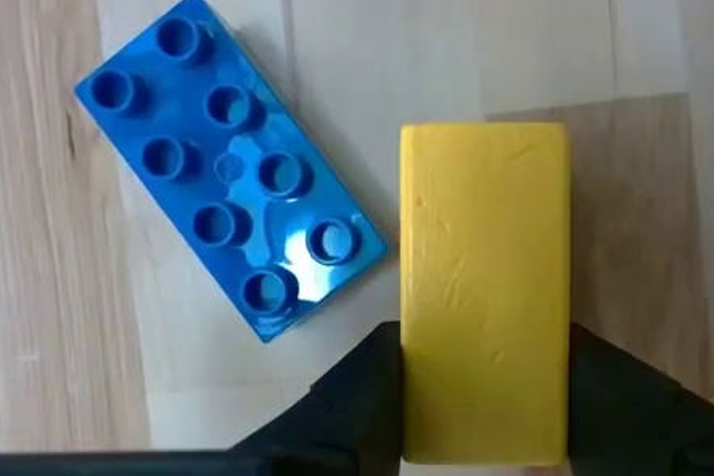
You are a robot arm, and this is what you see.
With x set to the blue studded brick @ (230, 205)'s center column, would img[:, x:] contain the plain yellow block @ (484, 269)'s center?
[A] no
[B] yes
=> B
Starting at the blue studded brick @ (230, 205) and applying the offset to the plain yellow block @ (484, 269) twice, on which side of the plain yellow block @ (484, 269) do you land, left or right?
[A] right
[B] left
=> A
